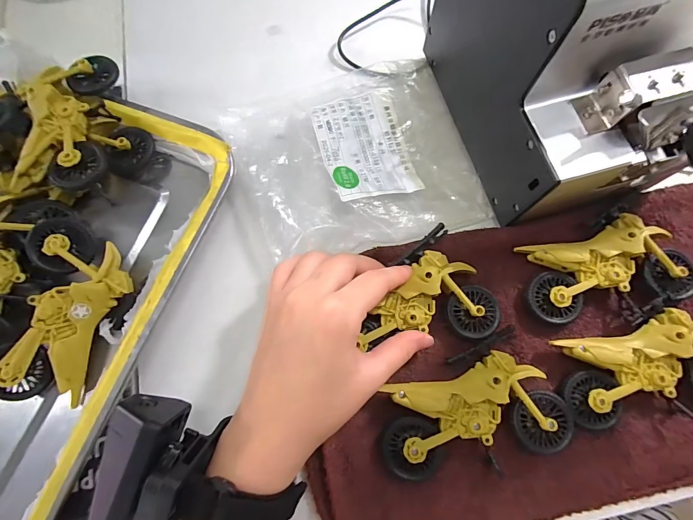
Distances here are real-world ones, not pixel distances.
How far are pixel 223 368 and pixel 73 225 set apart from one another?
0.147 m

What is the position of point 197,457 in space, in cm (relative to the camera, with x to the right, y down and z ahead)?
(-7.5, 9.9, 17.4)

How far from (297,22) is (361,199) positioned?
209 millimetres

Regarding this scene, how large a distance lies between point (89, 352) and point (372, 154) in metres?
0.250

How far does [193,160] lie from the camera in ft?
0.911

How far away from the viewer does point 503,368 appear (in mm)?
223

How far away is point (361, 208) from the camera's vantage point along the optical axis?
0.256 m

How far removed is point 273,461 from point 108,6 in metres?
0.429

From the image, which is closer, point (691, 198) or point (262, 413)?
point (262, 413)

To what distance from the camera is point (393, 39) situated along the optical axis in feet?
1.065

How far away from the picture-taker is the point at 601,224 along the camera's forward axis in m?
0.256

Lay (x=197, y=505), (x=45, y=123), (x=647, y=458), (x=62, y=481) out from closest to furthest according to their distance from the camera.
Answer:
(x=197, y=505), (x=62, y=481), (x=647, y=458), (x=45, y=123)

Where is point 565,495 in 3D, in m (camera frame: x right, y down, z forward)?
(0.139, 0.149, 0.221)

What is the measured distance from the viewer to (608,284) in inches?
9.51

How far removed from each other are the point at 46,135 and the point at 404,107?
0.270 m

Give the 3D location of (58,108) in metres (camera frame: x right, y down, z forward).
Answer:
(-0.209, -0.110, 0.252)

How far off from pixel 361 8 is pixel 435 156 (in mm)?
176

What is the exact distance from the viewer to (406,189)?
27.0cm

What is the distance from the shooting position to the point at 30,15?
1.071 feet

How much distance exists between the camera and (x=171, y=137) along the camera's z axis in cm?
27.5

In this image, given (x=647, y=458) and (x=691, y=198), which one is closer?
(x=647, y=458)

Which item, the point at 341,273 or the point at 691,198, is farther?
the point at 691,198

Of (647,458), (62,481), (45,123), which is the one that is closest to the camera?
(62,481)
